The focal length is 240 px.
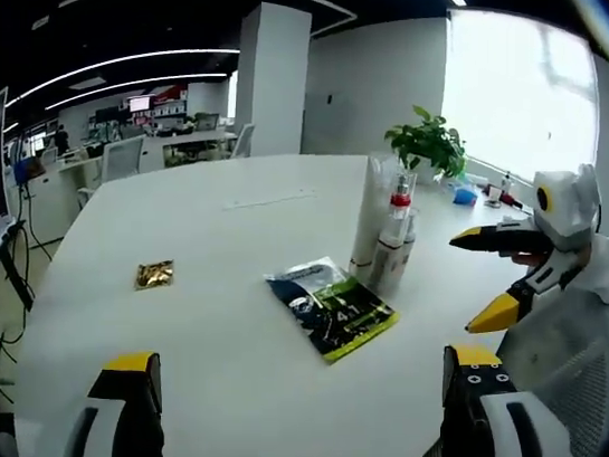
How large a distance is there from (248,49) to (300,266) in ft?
10.686

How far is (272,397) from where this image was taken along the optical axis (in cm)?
17.6

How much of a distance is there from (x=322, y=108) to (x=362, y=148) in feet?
3.341

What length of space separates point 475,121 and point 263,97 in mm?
2454

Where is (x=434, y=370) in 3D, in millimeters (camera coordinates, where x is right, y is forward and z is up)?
(148, 202, -157)

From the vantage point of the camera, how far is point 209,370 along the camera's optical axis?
7.58 inches

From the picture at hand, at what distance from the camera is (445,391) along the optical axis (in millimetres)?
70

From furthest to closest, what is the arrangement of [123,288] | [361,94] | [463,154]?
[361,94] > [463,154] > [123,288]

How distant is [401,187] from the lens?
0.999ft

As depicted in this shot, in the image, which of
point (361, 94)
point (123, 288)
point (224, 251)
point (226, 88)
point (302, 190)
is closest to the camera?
point (123, 288)

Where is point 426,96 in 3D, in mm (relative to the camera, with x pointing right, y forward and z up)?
(1374, 2121, 1513)

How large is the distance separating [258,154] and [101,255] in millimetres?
2779

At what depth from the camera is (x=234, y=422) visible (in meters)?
0.147

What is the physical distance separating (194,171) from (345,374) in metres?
0.887

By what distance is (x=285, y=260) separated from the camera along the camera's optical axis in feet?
1.235

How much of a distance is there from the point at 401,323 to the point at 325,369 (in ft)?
0.398

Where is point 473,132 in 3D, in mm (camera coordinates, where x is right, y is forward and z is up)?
(1734, 1835, 1019)

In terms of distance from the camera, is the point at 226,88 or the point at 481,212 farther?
the point at 226,88

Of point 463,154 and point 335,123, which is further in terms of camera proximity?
point 335,123

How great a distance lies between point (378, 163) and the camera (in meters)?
0.262

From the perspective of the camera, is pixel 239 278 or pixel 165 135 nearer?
pixel 239 278

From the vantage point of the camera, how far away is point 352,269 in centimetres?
33.5

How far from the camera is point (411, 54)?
206.1cm
